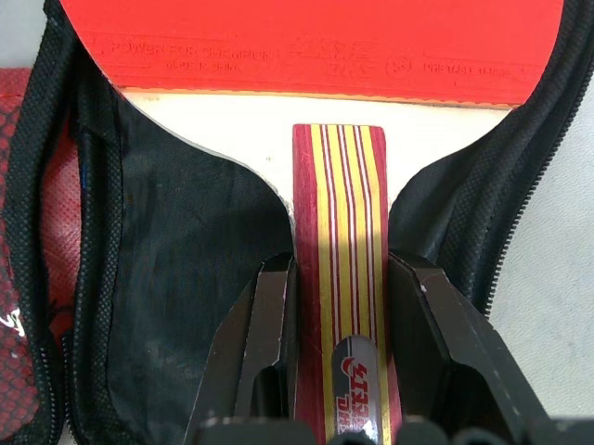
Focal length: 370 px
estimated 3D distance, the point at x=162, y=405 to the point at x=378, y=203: 3.6 inches.
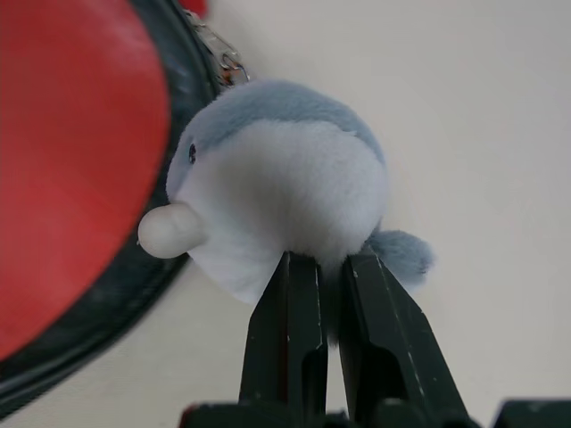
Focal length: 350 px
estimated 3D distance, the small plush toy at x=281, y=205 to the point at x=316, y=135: 0.8 inches.
